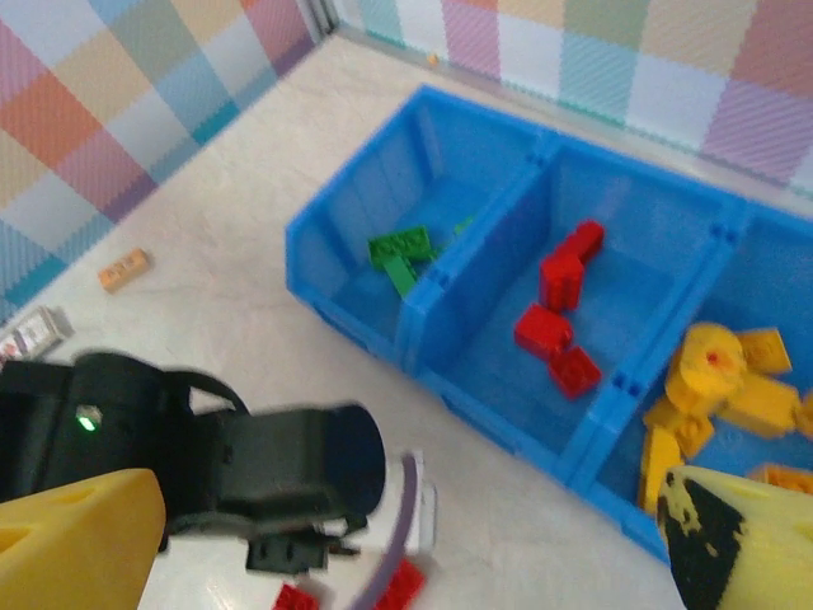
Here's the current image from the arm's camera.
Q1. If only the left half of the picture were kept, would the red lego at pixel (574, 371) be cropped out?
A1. yes

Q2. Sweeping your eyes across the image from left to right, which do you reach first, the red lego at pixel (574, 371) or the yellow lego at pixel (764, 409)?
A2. the red lego

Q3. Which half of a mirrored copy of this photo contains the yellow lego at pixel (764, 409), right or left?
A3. left

